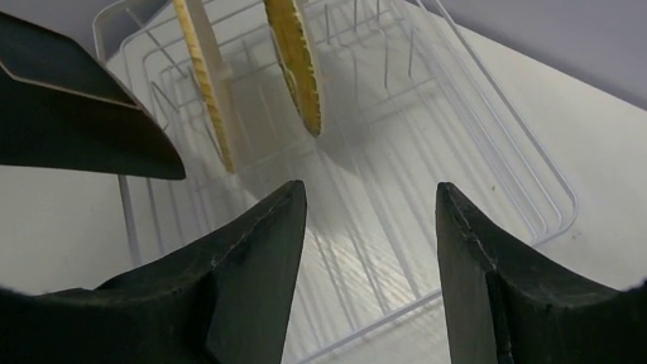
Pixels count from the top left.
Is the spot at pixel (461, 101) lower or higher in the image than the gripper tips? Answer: higher
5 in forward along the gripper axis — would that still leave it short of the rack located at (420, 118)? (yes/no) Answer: yes
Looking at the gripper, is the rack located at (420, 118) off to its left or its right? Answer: right
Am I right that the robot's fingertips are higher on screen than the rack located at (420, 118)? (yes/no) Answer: no
